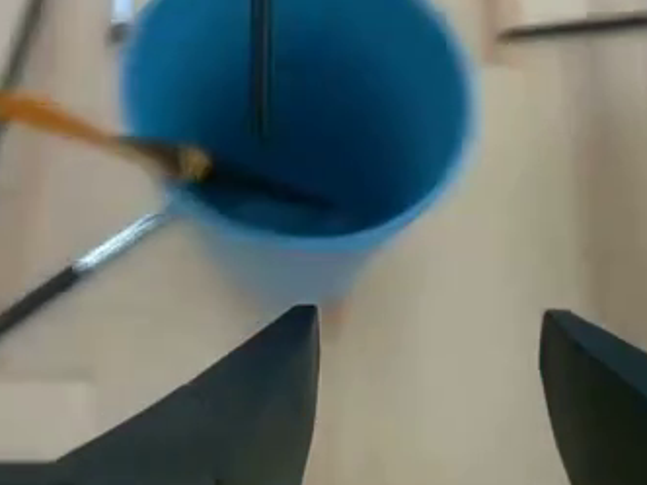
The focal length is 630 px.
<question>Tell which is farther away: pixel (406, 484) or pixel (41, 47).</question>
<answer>Pixel (41, 47) is the more distant one.</answer>
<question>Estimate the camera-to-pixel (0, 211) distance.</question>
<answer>It's about 26.3 cm away.</answer>
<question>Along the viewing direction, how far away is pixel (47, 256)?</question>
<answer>Somewhere near 25.9 cm.</answer>
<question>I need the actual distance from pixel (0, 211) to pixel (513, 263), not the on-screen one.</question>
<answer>Roughly 21.4 cm in a straight line.</answer>
